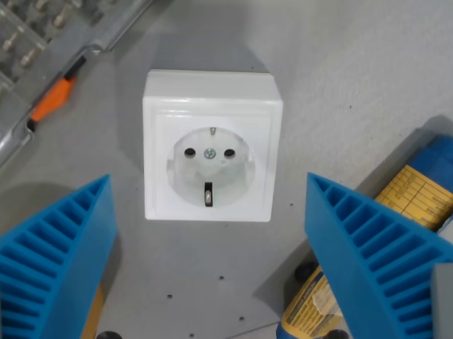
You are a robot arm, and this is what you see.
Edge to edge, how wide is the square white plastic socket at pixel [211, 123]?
6.0 centimeters.
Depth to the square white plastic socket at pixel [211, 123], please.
21.0 centimeters.
